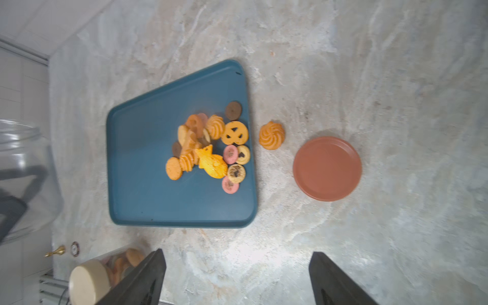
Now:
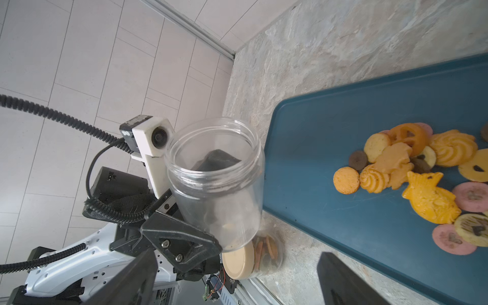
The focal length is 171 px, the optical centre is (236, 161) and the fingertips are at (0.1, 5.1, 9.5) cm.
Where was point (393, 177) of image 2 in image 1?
[194, 155]
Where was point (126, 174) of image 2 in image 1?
out of view
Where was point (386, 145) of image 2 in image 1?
[185, 133]
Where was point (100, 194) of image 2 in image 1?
out of view
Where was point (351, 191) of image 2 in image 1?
[178, 175]
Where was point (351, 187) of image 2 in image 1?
[178, 173]
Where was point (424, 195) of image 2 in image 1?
[207, 162]
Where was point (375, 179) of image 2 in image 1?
[185, 160]
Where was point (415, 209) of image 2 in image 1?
[208, 173]
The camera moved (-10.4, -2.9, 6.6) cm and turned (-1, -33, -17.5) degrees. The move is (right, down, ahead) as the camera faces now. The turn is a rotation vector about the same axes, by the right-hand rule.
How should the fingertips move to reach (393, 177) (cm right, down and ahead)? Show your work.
Same point in image 1: (194, 155)
Lens distortion: small
With the camera's turn undone = (194, 155) rotated by (1, 33, 17.5) degrees = (298, 155)
Shift in x = 298 − 393 = -95 px
Pixels from centre = 298 − 236 = 62 px
Depth = (focal length × move right − pixels from centre × move ahead) / shift = (171 × (-10.4) − 62 × 6.6) / (-95) = (-1778.4 − 409.2) / (-95) = -2187.6 / (-95) = 23.0 cm
Right of the camera ≈ 21.1 cm
Down from the camera ≈ 1.9 cm
Offset = (right, down, depth) − fingertips = (21.1, 1.9, 23.0) − (0.1, 5.1, 9.5) = (21.0, -3.2, 13.5) cm
Is that point where the fingertips would close? no
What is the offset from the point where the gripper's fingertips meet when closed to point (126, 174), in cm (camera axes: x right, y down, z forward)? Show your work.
Same point in image 1: out of view, so can't triangulate
Depth by eye ≈ 22.6 cm
Right of the camera = (x − centre x) × depth / focal length = (126 − 236) × 22.6 / 171 = -14.5 cm
Down from the camera = (y − centre y) × depth / focal length = (174 − 161) × 22.6 / 171 = 1.7 cm
Offset = (right, down, depth) − fingertips = (-14.5, 1.7, 22.6) − (0.1, 5.1, 9.5) = (-14.6, -3.4, 13.1) cm
Is that point where the fingertips would close? no
